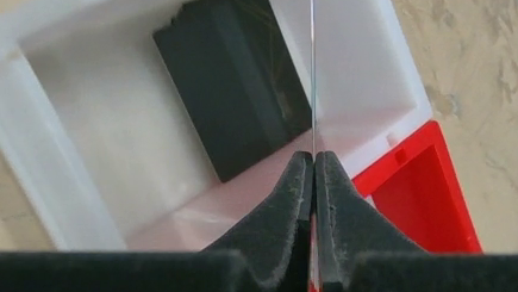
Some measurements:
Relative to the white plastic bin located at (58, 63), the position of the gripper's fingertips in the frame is lower.
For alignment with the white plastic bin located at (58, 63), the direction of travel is left.
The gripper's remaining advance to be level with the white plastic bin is 8.2 centimetres.
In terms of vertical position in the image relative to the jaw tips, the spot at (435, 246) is further down.
